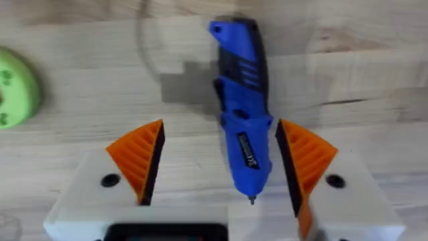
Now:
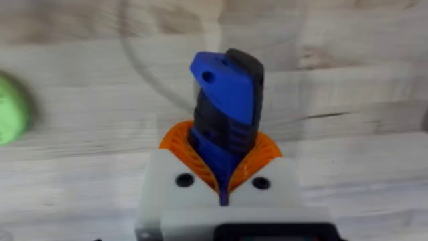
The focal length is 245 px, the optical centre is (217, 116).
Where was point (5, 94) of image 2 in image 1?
[15, 74]
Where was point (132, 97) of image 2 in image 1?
[142, 80]
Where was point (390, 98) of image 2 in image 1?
[414, 84]
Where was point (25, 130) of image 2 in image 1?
[33, 113]
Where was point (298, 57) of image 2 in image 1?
[315, 39]
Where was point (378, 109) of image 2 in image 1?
[401, 96]
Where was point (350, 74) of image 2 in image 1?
[372, 57]
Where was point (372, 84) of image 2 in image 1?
[395, 68]
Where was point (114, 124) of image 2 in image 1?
[124, 109]
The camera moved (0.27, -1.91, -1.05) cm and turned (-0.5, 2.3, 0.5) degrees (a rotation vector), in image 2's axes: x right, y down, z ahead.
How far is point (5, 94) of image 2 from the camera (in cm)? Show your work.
Match in image 1: (15, 74)
Lens distortion: small
Corrected for the turn = (15, 74) rotated by (0.5, -2.3, -0.5) degrees = (-3, 72)
Shift in y = 72 - 94 = -22 px
Pixels from centre = 72 - 116 = -44 px
Depth = (focal length · move down - pixels from centre · move ahead) / shift = (245 · (-1.91) - (-44) · (-1.05)) / (-22) = (-467.95 - 46.2) / (-22) = -514.15 / (-22) = 23.4 cm
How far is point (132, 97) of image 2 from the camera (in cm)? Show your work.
Match in image 1: (142, 80)
Lens distortion: small
Corrected for the turn = (142, 80) rotated by (0.5, -2.3, -0.5) degrees = (131, 78)
Shift in y = 78 - 97 = -19 px
Pixels from centre = 78 - 116 = -38 px
Depth = (focal length · move down - pixels from centre · move ahead) / shift = (245 · (-1.91) - (-38) · (-1.05)) / (-19) = (-467.95 - 39.9) / (-19) = -507.85 / (-19) = 26.7 cm
